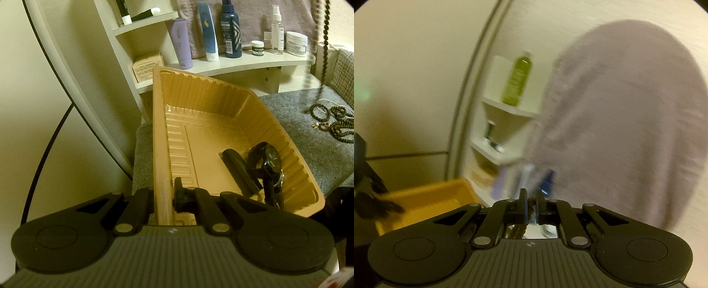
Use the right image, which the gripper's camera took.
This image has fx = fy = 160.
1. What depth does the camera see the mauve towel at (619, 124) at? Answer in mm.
approximately 308 mm
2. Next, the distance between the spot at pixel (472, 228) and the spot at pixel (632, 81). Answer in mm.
approximately 372 mm
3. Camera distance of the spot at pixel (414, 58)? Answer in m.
approximately 0.325 m
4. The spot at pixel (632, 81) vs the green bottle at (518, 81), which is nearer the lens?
the spot at pixel (632, 81)
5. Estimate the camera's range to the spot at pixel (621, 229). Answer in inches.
approximately 2.3 in
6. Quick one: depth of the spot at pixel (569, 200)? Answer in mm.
approximately 385 mm
